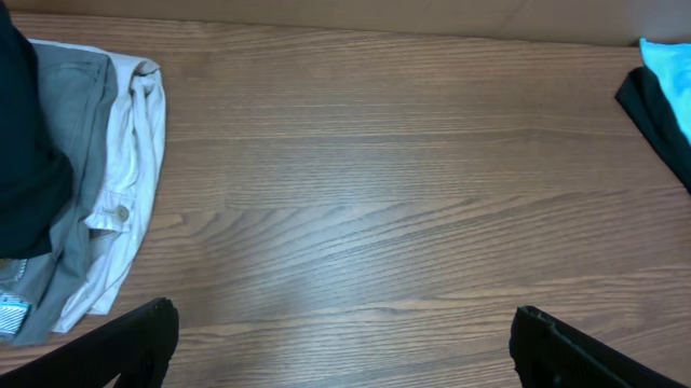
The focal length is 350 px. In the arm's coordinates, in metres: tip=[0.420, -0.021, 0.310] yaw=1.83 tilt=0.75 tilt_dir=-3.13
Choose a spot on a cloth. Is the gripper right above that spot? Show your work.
Cloth: at (121, 216)
Spot straight below the gripper: (283, 296)
Gap right in the image ≈ -0.167 m
Gap up in the image ≈ 0.076 m
Image right, in the arm's axes = (cos(yaw), sin(yaw)) = (cos(1.83), sin(1.83)) = (-0.256, 0.967)
Image up, in the arm's axes = (-sin(yaw), cos(yaw)) = (-0.967, -0.256)
Move = gap right · image right + gap up · image up = -0.167 · (-0.256, 0.967) + 0.076 · (-0.967, -0.256) = (-0.031, -0.181) m
Goal = tip + move = (0.420, -0.021) + (-0.031, -0.181) = (0.389, -0.202) m
Length of the move = √((-0.031)² + (-0.181)²) = 0.184 m
Lined up (within 0.02 m)? 0.184 ≥ 0.02, so no
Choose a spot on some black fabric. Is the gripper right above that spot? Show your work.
Black fabric: at (35, 165)
Spot straight below the gripper: (283, 296)
Gap right in the image ≈ -0.196 m
Gap up in the image ≈ 0.095 m
Image right, in the arm's axes = (cos(yaw), sin(yaw)) = (cos(1.83), sin(1.83)) = (-0.256, 0.967)
Image up, in the arm's axes = (-sin(yaw), cos(yaw)) = (-0.967, -0.256)
Move = gap right · image right + gap up · image up = -0.196 · (-0.256, 0.967) + 0.095 · (-0.967, -0.256) = (-0.042, -0.214) m
Goal = tip + move = (0.420, -0.021) + (-0.042, -0.214) = (0.378, -0.235) m
Length of the move = √((-0.042)² + (-0.214)²) = 0.218 m
Lined up (within 0.02 m)? 0.218 ≥ 0.02, so no
